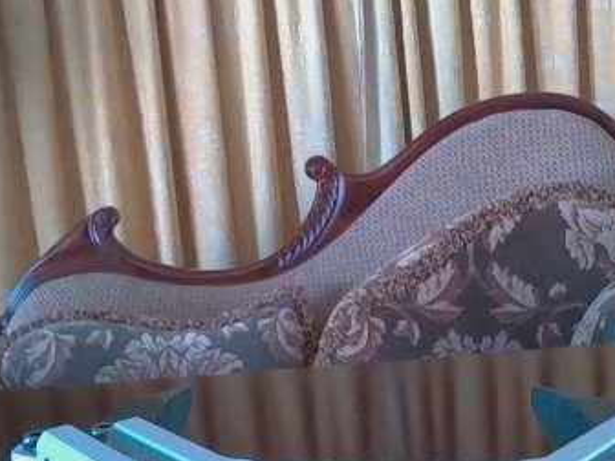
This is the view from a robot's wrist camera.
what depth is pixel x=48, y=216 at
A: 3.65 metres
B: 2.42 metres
B
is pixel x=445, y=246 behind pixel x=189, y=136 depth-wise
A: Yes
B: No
B
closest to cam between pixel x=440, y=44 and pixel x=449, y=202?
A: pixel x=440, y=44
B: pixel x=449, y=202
B
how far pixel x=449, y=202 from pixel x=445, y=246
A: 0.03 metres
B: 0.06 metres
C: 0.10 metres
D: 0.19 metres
D
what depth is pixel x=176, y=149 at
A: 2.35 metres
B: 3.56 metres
A
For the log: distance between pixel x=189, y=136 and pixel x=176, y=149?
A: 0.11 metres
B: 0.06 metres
B
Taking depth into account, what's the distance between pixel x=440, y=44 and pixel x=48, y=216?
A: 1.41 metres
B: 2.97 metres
A
